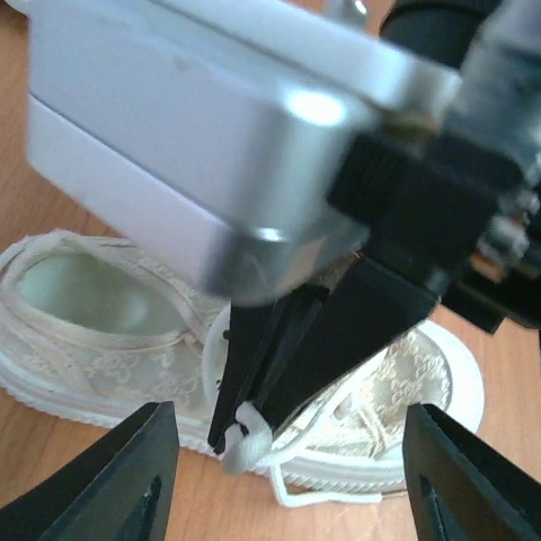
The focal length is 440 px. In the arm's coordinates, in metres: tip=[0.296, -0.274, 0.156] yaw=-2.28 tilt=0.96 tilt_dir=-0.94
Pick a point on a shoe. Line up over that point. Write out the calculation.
Shoe: at (95, 333)
Where the gripper would land: (257, 447)
Offset right in the picture ≈ -0.053 m
Offset up in the picture ≈ 0.043 m
Picture right, in the arm's axes = (cos(yaw), sin(yaw)) = (cos(-2.28), sin(-2.28)) = (-0.651, -0.759)
Picture up, in the arm's axes = (-sin(yaw), cos(yaw)) = (0.759, -0.651)
Move = offset right × picture right + offset up × picture up = -0.053 × (-0.651, -0.759) + 0.043 × (0.759, -0.651) = (0.067, 0.012) m
New position = tip + move = (0.296, -0.274) + (0.067, 0.012) = (0.363, -0.262) m
Distance to move = √(0.067² + 0.012²) = 0.068 m
Lined up before moving (within 0.02 m)? 0.068 ≥ 0.02, so no
